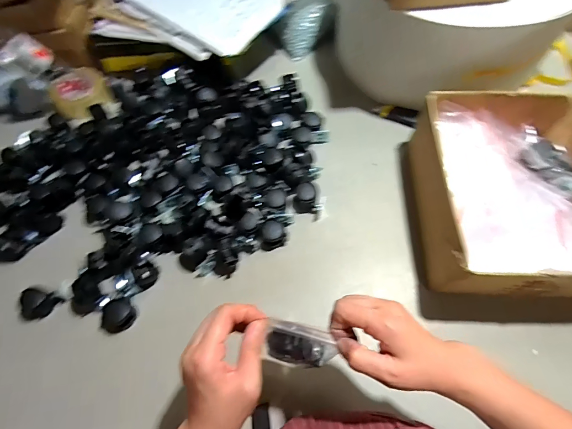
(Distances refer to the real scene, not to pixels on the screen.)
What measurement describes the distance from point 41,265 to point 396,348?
2.069 ft

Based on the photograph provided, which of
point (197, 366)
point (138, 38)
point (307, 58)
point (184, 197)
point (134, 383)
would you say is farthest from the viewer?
point (307, 58)

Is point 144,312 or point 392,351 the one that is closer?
point 392,351

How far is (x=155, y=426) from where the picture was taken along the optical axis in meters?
0.476

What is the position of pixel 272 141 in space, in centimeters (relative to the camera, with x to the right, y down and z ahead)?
(-2.7, -14.5, 66.7)

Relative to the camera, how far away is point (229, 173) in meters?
0.647

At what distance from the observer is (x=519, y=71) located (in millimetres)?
681

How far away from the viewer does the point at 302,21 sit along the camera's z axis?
784mm

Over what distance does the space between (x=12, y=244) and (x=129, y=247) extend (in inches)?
8.61

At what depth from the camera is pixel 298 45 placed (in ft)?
2.588

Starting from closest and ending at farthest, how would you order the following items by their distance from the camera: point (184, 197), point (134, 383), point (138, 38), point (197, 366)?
point (197, 366) → point (134, 383) → point (184, 197) → point (138, 38)

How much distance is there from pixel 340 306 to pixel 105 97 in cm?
70.8

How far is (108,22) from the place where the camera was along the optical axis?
718 mm

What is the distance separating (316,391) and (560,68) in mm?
860

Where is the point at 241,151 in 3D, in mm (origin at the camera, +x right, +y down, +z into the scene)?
(-85, -120, 640)

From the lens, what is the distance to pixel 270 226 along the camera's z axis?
1.900ft

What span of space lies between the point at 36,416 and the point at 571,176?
89.4 centimetres

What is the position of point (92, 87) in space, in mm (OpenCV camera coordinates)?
(-423, -278, 732)

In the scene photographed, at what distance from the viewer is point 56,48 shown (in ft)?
2.447

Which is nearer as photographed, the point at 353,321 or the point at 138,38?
the point at 353,321

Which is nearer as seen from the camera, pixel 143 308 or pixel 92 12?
pixel 143 308

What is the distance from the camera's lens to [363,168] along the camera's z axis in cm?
66.5

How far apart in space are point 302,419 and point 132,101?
0.693 meters
